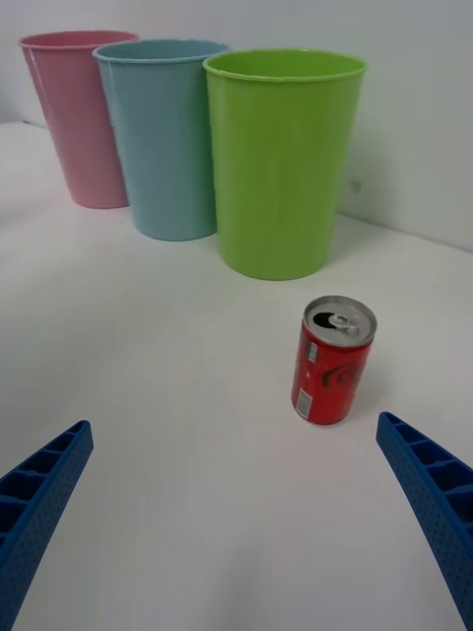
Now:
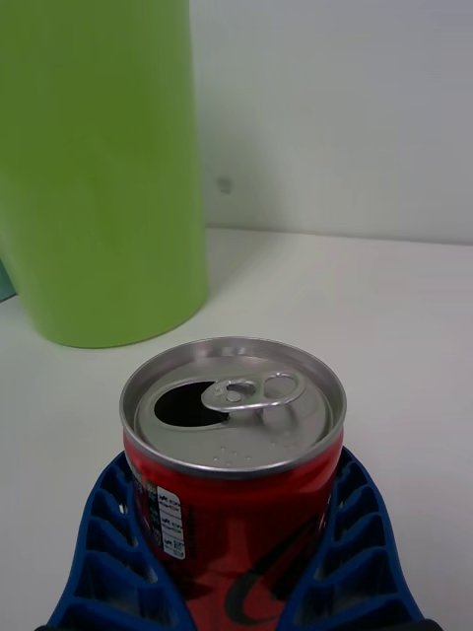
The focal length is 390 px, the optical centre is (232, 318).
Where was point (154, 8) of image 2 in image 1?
[338, 111]
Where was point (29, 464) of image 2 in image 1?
[220, 325]
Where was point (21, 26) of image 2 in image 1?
[273, 123]
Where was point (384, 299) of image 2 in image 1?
[441, 292]
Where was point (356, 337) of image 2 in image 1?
[409, 310]
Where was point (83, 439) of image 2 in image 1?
[246, 321]
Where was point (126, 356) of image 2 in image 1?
[271, 286]
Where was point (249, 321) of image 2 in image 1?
[347, 285]
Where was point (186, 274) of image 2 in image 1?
[316, 248]
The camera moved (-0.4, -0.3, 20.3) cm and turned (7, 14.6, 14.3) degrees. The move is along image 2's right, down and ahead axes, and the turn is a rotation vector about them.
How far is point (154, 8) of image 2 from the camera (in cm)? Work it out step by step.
Match in image 1: (338, 111)
Lens distortion: too large to triangulate
Estimated depth ≈ 18.9 cm
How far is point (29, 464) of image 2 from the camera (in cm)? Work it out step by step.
Match in image 1: (220, 325)
Lens distortion: small
Without the rotation = (220, 325) rotated by (-7, -14.6, -14.3) degrees = (126, 390)
Disparity in x = 126 − 29 = 97 px
Pixels from centre = 126 − 232 = -106 px
Depth = (focal length × move right − pixels from centre × move ahead) / disparity = (390 × (-0.4) − (-106) × 20.3) / 97 = (-156 − (-2151.8)) / 97 = 1995.8 / 97 = 20.6 cm
